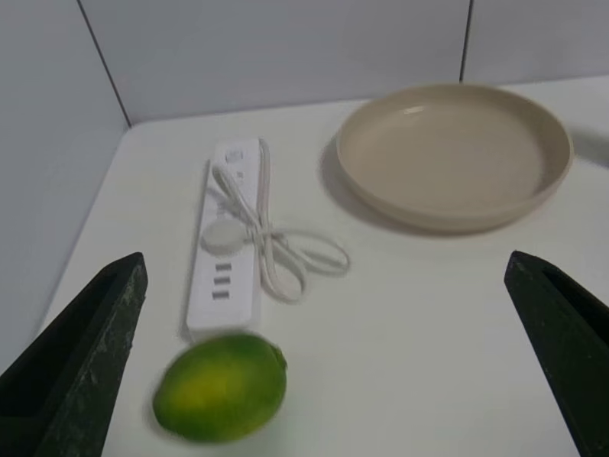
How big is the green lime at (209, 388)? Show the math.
True span ≈ 8.1 cm
Opposite edges: (156, 391), (285, 385)
Apparent span = √((285 - 156)² + (391 - 385)²) = 129 px
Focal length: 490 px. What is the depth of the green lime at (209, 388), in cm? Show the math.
Depth = focal length · true span / apparent span = 490 · 8.1 / 129 = 30.8 cm
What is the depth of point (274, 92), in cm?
56.8
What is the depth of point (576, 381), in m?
0.092
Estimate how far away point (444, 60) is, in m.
0.536
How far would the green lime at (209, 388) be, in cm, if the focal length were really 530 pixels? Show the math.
Depth = focal length · true span / apparent span = 530 · 8.1 / 129 = 33.3 cm
